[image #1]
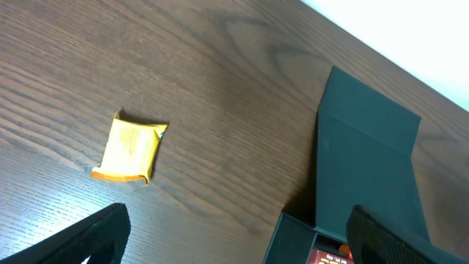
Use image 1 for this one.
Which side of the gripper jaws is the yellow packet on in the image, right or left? Left
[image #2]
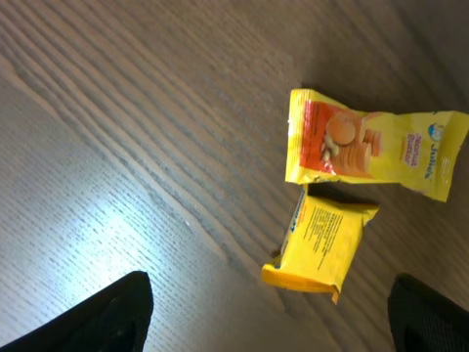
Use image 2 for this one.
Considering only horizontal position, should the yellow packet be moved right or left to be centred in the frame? Left
